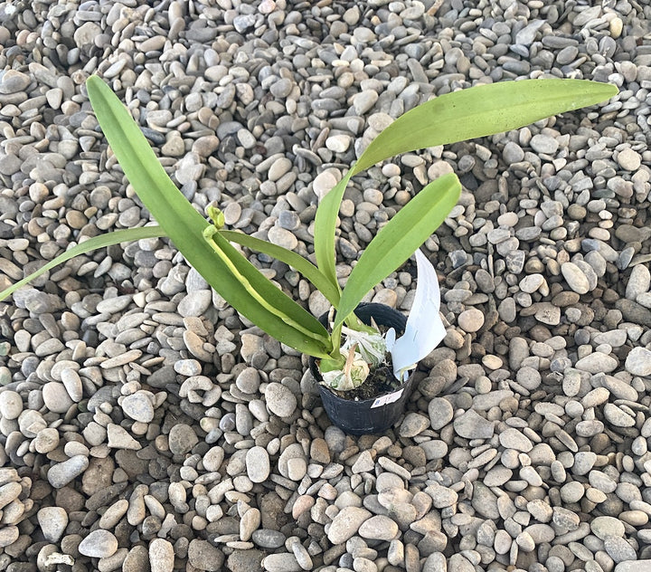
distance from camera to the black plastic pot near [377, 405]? 74.4 centimeters
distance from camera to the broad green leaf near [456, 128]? 68.2 centimeters
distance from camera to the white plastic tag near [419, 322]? 71.3 centimeters
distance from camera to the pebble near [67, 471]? 76.9 centimeters
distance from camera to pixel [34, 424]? 78.4 centimeters
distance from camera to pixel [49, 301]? 87.5 centimeters
